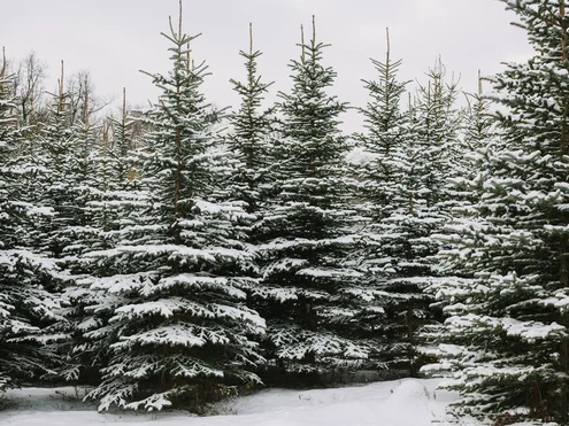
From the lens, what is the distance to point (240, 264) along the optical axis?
12623 millimetres

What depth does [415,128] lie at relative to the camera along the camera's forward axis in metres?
16.5

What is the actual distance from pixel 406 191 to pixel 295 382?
641cm

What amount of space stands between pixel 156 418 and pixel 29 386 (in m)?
6.82

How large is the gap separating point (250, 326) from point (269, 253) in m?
3.36

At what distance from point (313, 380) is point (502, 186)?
9848mm

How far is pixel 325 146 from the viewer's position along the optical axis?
1453cm

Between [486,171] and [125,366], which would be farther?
[125,366]

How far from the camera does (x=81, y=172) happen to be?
57.3 ft

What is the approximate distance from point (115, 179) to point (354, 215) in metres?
8.22

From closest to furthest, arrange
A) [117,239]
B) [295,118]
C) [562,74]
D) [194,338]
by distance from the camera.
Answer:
[562,74], [194,338], [117,239], [295,118]

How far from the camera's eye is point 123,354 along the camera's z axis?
11408 millimetres

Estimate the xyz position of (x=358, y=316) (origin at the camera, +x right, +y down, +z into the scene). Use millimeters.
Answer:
(2153, 3026, 14778)

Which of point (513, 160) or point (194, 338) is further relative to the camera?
point (194, 338)

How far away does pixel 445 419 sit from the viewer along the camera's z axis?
738 centimetres

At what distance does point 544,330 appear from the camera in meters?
6.11

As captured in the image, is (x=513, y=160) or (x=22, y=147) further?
(x=22, y=147)

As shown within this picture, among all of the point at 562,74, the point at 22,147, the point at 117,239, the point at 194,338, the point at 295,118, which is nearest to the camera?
the point at 562,74

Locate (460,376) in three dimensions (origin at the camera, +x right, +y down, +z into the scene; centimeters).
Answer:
(240, 223, 686)

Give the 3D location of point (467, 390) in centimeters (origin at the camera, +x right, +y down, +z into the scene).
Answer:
(267, 261, 734)

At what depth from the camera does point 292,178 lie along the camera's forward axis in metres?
14.5

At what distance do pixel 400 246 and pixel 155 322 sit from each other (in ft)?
23.6

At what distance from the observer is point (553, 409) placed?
22.5ft
